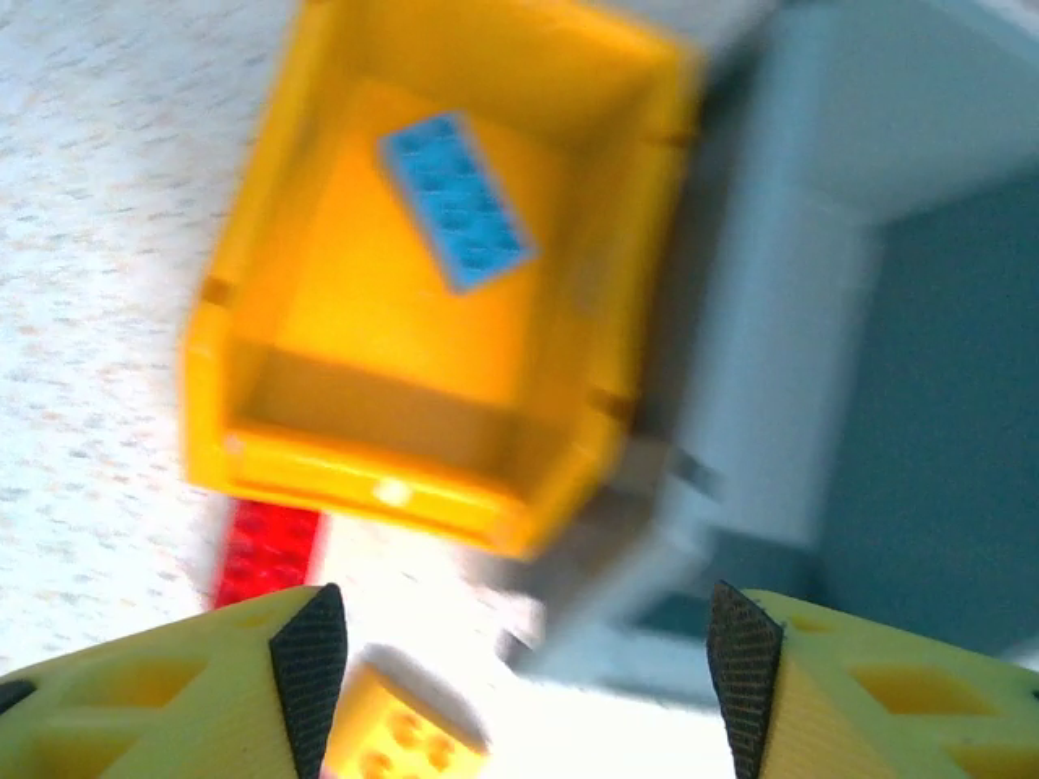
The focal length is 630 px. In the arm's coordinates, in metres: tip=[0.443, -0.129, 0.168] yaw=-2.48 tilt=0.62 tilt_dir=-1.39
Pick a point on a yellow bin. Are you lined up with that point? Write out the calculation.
Yellow bin: pixel (408, 489)
Where the gripper would land, going straight down: (414, 515)
Gap right in the picture ~ -0.003 m
Gap up in the picture ~ 0.010 m
Picture right, in the arm's axes = (cos(yaw), sin(yaw)) = (cos(-2.48), sin(-2.48)) = (-0.789, -0.614)
Picture up, in the arm's axes = (-sin(yaw), cos(yaw)) = (0.614, -0.789)
Move = gap right * picture right + gap up * picture up = -0.003 * (-0.789, -0.614) + 0.010 * (0.614, -0.789) = (0.009, -0.006) m
New position = tip + move = (0.443, -0.129) + (0.009, -0.006) = (0.452, -0.135) m
Length of the move = sqrt(0.009**2 + (-0.006)**2) = 0.011 m
Lined up (within 0.02 m)? 0.011 < 0.02, so yes
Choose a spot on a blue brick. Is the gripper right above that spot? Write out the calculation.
Blue brick: pixel (456, 198)
Where the gripper would land, going straight down: (414, 515)
Gap right in the picture ~ 0.018 m
Gap up in the picture ~ 0.117 m
Picture right, in the arm's axes = (cos(yaw), sin(yaw)) = (cos(-2.48), sin(-2.48)) = (-0.789, -0.614)
Picture up, in the arm's axes = (-sin(yaw), cos(yaw)) = (0.614, -0.789)
Move = gap right * picture right + gap up * picture up = 0.018 * (-0.789, -0.614) + 0.117 * (0.614, -0.789) = (0.058, -0.103) m
New position = tip + move = (0.443, -0.129) + (0.058, -0.103) = (0.501, -0.232) m
Length of the move = sqrt(0.058**2 + (-0.103)**2) = 0.118 m
Lined up (within 0.02 m)? 0.118 >= 0.02, so no
